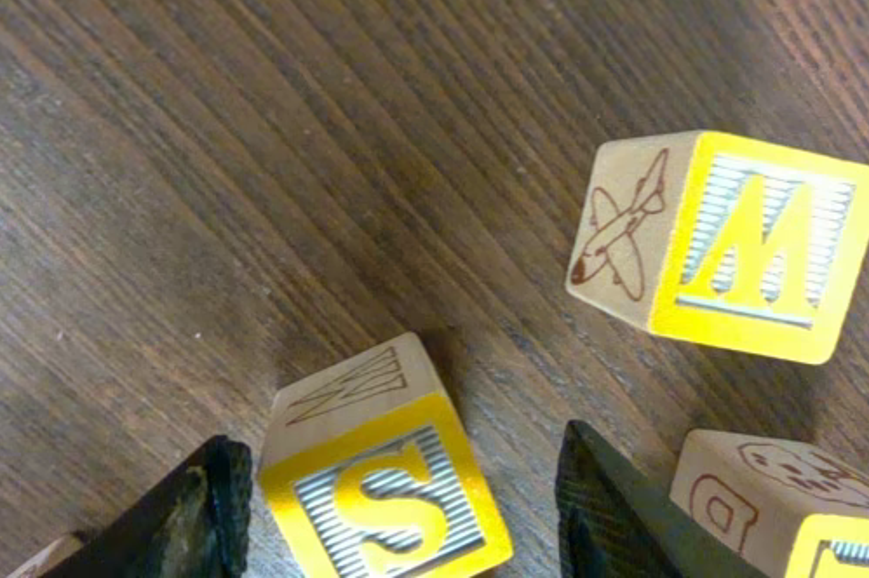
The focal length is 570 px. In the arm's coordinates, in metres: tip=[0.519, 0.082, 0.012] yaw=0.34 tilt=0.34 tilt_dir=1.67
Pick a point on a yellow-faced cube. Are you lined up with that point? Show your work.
Yellow-faced cube: pixel (373, 484)
Where the gripper would land: (378, 465)
Error right in the image ≈ -0.002 m
Error up in the image ≈ 0.004 m
Image right, in the arm's axes = (cos(yaw), sin(yaw)) = (cos(0.34), sin(0.34)) = (0.943, 0.333)
Image up, in the arm's axes = (-sin(yaw), cos(yaw)) = (-0.333, 0.943)
Move = error right × image right + error up × image up = -0.002 × (0.943, 0.333) + 0.004 × (-0.333, 0.943) = (-0.003, 0.003) m
Goal = tip + move = (0.519, 0.082) + (-0.003, 0.003) = (0.516, 0.085) m
Length of the move = √((-0.003)² + 0.003²) = 0.004 m
Lined up (within 0.02 m)? 0.004 < 0.02, so yes
